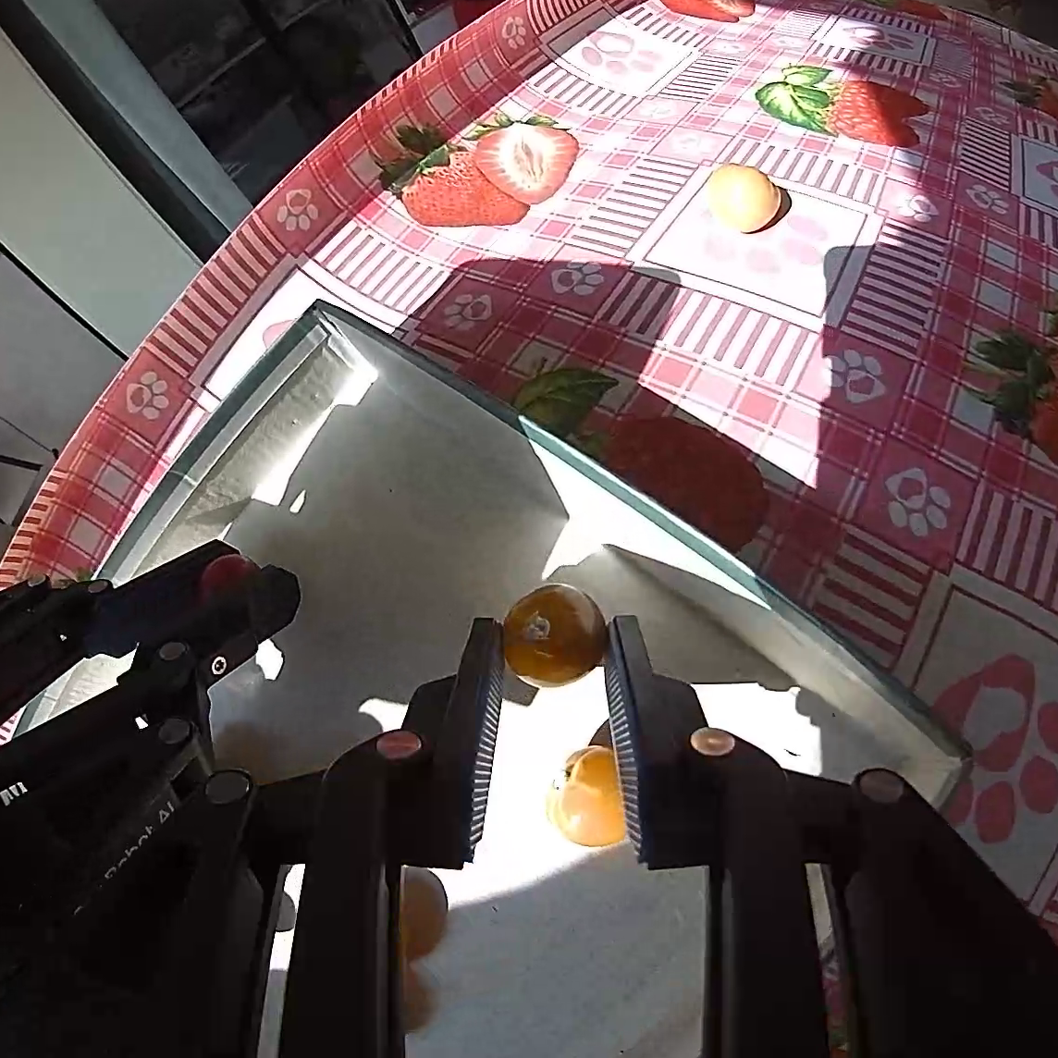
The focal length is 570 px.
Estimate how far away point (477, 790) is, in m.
0.074
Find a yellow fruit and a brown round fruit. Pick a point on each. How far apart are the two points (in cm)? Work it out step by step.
Yellow fruit: at (746, 198), depth ≈ 16.1 cm
Brown round fruit: at (551, 628), depth ≈ 11.4 cm
Offset across the image ≈ 14.1 cm
Depth offset = 16.1 - 11.4 = 4.7 cm
Distance = √(offset across the image² + depth offset²) = √(14.1² + 4.7²) = 14.9 cm
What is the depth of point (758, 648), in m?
0.114
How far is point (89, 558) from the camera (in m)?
0.174
